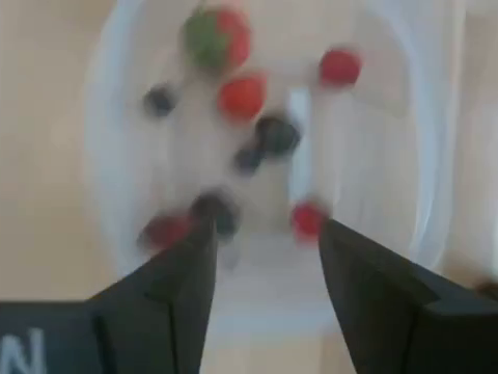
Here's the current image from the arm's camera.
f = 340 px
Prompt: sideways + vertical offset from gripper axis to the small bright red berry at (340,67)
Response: Right 49 millimetres, up 53 millimetres

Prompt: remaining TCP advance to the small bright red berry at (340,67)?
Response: ~106 millimetres

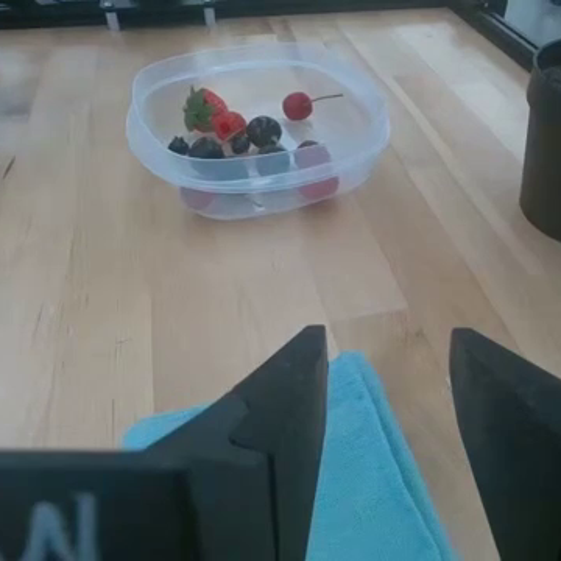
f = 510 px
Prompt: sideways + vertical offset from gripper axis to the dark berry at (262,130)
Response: Left 69 millimetres, up 29 millimetres

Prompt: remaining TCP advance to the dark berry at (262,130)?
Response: ~291 millimetres

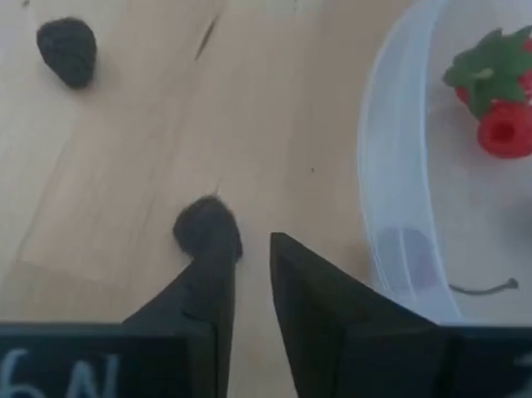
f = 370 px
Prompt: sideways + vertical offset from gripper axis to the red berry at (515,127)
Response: Right 112 millimetres, up 30 millimetres

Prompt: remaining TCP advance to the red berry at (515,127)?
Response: ~52 millimetres

